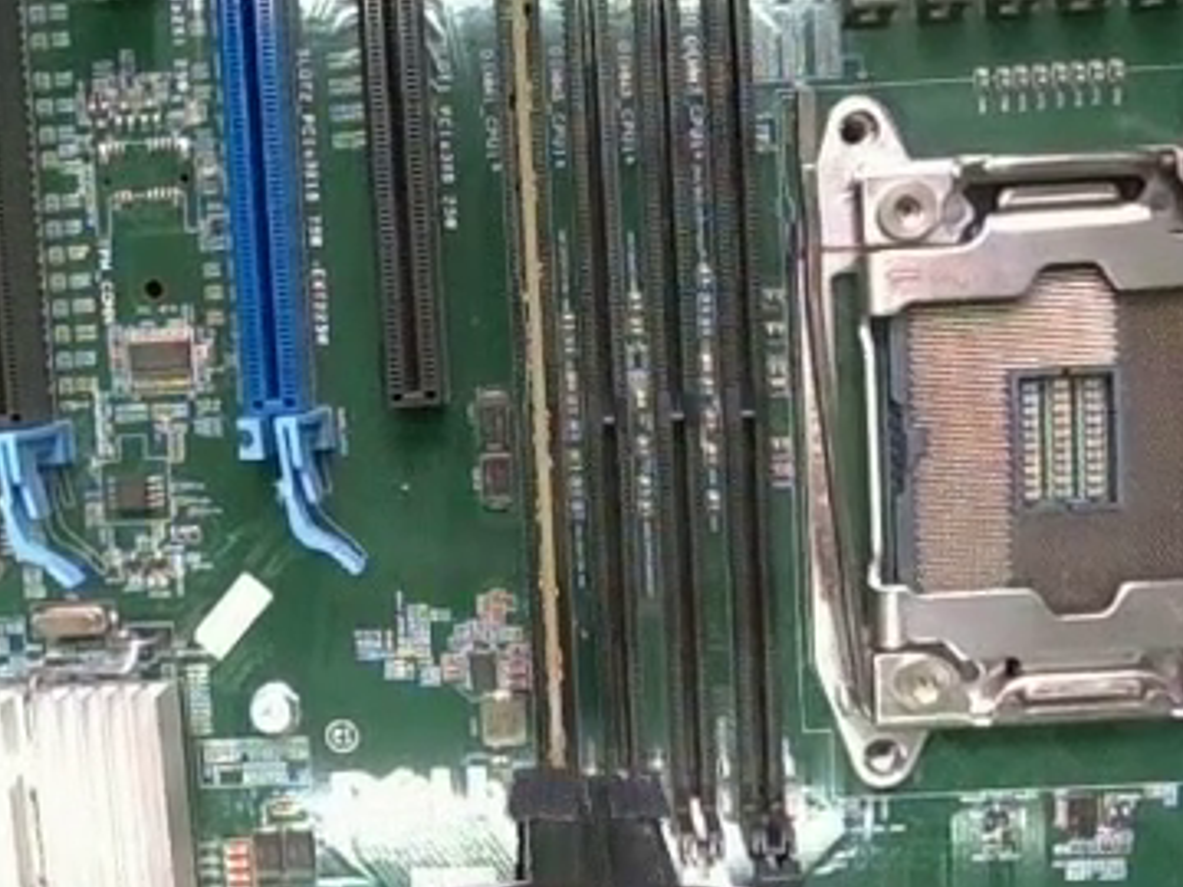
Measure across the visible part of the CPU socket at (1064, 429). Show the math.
True span ≈ 8.3 cm
Edge pixels: (1051, 158), (1079, 716)
Apparent span = √((1079 − 1051)² + (716 − 158)²) = 559 px
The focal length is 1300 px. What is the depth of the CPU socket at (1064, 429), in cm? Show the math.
Depth = focal length × true span ÷ apparent span = 1300 × 8.3 ÷ 559 = 19.3 cm
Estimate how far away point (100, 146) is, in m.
0.20
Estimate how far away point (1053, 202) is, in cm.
18.8
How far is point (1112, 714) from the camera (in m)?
0.19
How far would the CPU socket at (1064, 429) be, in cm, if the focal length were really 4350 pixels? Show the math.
Depth = focal length × true span ÷ apparent span = 4350 × 8.3 ÷ 559 = 64.6 cm
